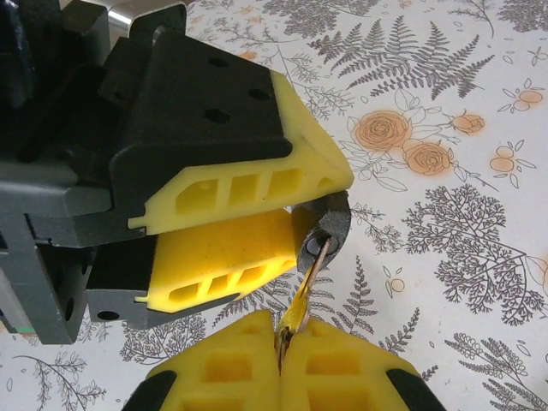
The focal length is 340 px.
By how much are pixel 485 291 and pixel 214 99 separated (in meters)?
0.170

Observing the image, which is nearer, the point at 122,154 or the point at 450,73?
the point at 122,154

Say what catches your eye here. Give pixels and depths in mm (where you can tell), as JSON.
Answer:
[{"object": "key", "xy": [307, 287]}, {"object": "padlock", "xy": [331, 226], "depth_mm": 101}]

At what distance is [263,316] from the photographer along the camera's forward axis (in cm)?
8.7

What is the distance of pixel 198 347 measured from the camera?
7.3cm

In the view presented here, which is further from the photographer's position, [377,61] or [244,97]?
[377,61]

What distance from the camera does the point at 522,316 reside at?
6.38 inches

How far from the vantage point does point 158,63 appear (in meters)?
0.082

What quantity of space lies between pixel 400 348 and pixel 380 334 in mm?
11

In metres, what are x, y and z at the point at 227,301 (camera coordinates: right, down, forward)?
(-0.018, 0.035, 0.122)

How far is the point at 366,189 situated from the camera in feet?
0.733

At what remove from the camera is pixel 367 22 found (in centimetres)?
31.7

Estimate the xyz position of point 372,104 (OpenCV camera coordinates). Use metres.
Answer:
(0.075, -0.079, 0.262)

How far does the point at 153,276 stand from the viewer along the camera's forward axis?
9.6cm

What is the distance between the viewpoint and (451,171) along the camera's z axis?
0.698ft

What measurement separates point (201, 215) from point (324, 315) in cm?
13.2

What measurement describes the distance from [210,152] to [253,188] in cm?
2.0

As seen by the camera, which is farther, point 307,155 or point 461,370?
point 461,370
